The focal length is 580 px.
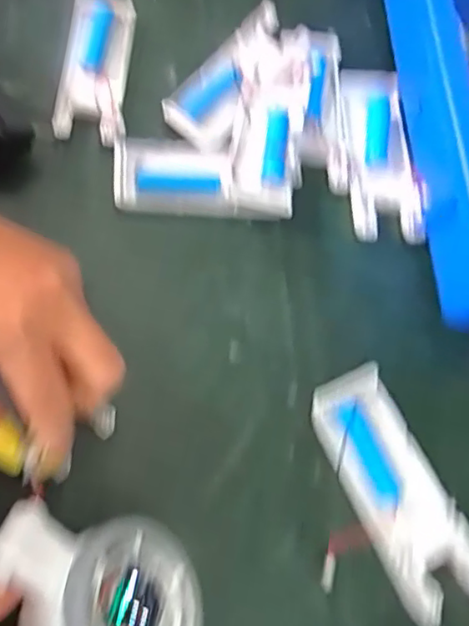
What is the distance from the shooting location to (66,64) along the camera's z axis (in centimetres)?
34.1

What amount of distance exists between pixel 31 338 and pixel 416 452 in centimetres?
21.1

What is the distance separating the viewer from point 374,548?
1.072ft

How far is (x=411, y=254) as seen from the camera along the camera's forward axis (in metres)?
0.369

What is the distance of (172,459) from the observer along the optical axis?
321 millimetres

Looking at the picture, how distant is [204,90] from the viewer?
1.178ft

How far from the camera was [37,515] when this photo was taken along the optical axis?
0.245 meters

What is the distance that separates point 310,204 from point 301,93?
7.1 cm

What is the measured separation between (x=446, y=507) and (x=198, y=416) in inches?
5.06

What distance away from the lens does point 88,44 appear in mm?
347

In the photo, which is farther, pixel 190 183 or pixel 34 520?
pixel 190 183

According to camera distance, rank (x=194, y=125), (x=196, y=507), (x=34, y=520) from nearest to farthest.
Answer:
(x=34, y=520), (x=196, y=507), (x=194, y=125)

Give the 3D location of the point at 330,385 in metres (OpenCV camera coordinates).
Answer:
(0.048, 0.035, 0.335)

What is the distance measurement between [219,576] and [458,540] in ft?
0.388

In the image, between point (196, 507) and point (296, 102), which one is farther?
point (296, 102)

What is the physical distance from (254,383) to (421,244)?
0.131 metres

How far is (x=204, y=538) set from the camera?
31.1 cm

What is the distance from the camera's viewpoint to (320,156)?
0.367 metres

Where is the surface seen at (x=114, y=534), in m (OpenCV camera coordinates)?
(-0.051, 0.088, 0.249)

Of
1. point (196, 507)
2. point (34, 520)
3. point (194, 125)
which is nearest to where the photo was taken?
point (34, 520)

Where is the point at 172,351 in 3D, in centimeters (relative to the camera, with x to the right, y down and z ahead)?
(-3.7, 2.0, 33.4)

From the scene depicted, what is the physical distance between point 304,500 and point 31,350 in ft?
0.537
